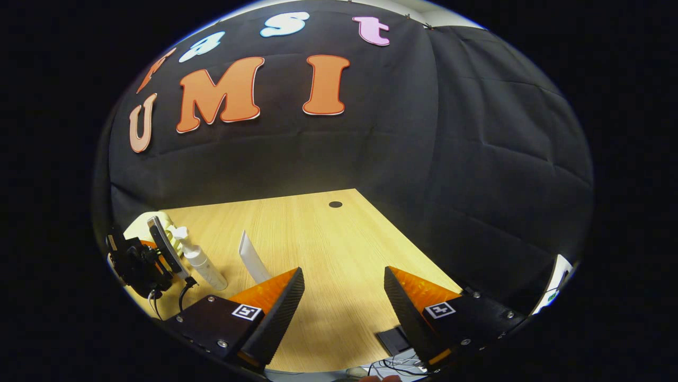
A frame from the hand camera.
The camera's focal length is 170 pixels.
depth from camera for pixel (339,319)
I'd say 23.3 centimetres.
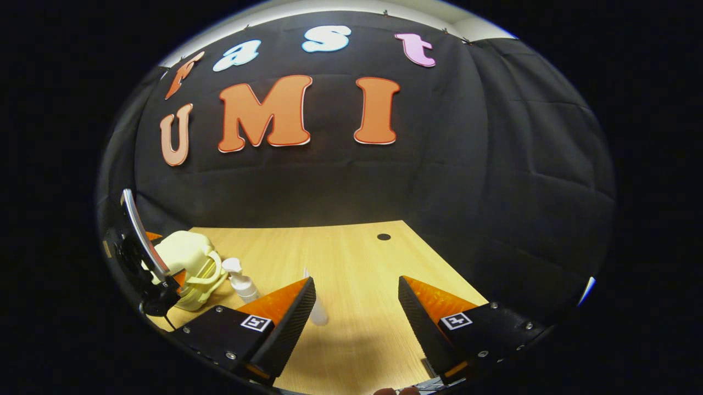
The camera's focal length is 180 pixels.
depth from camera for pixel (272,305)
I'd say 9.0 centimetres.
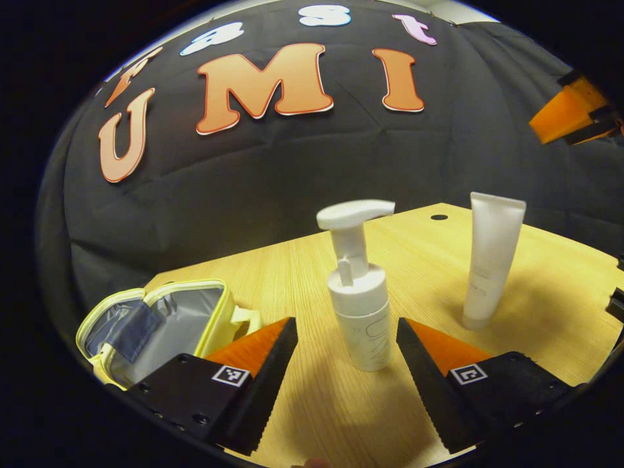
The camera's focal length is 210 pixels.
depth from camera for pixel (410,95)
I'd say 49.5 centimetres.
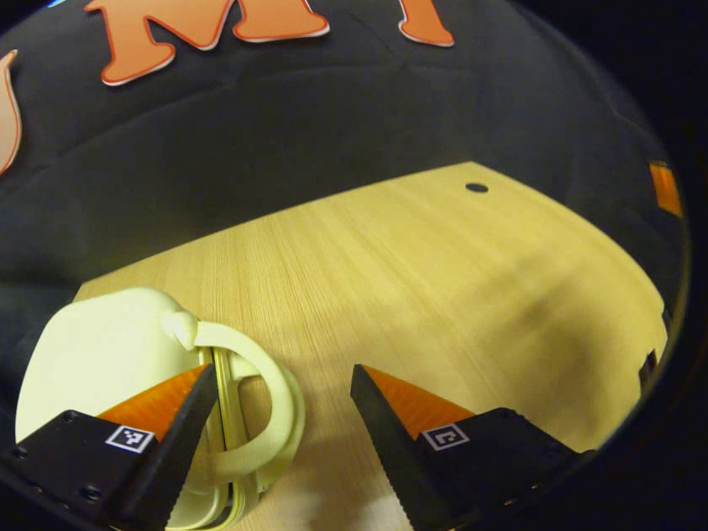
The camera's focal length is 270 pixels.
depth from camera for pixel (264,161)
I'd say 36.3 centimetres.
